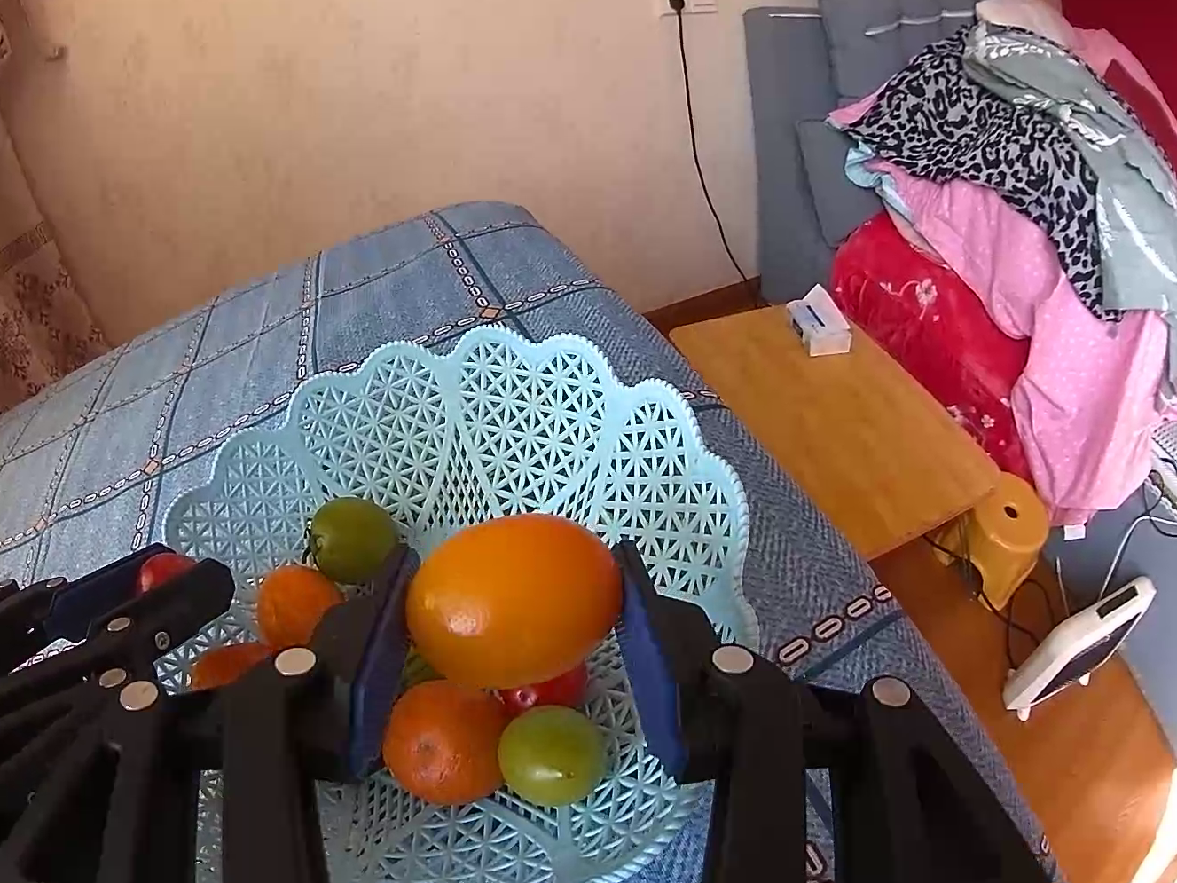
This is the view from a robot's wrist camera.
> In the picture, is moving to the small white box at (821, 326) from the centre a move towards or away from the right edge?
towards
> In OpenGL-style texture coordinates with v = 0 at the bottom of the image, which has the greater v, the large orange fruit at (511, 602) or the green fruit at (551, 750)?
the large orange fruit
